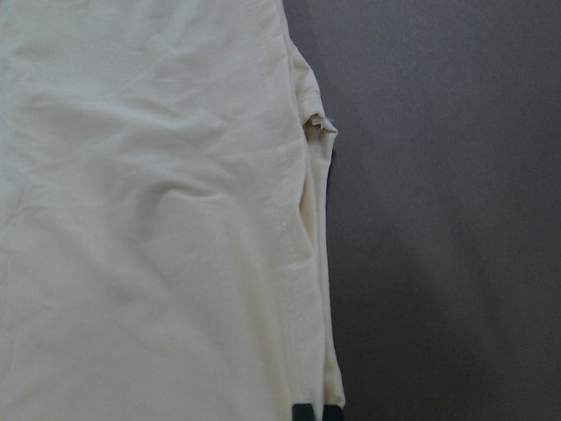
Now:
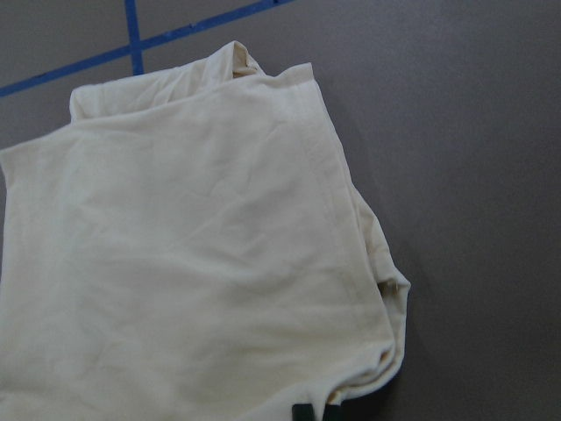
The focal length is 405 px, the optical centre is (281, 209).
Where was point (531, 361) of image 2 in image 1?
[543, 353]
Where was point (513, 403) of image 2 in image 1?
[520, 401]
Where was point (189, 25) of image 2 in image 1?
out of view
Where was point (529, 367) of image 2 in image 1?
[539, 360]
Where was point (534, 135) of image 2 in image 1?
[549, 94]
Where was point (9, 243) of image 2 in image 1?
out of view
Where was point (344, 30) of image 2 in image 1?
out of view
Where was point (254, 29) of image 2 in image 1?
out of view
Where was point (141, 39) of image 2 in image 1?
out of view
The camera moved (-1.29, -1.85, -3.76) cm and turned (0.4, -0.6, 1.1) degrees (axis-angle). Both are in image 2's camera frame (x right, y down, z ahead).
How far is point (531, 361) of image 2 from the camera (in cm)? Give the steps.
In image 1: (543, 353)
Lens distortion: small
Corrected for the turn = (543, 353) rotated by (-0.4, 0.6, -1.1) degrees = (552, 352)
Shift in x = 552 − 531 = 21 px
Pixels from centre = 552 − 281 = 271 px
Depth = (focal length × move right − pixels from centre × move ahead) ÷ shift = (405 × (-1.29) − 271 × (-3.76)) ÷ 21 = (-522.45 − (-1018.96)) ÷ 21 = 496.51 ÷ 21 = 23.6 cm
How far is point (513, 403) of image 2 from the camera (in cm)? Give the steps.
In image 1: (520, 401)
Lens distortion: small
Corrected for the turn = (520, 401) rotated by (-0.4, 0.6, -1.1) degrees = (530, 401)
Shift in x = 530 − 513 = 17 px
Pixels from centre = 530 − 281 = 249 px
Depth = (focal length × move right − pixels from centre × move ahead) ÷ shift = (405 × (-1.29) − 249 × (-3.76)) ÷ 17 = (-522.45 − (-936.24)) ÷ 17 = 413.79 ÷ 17 = 24.3 cm
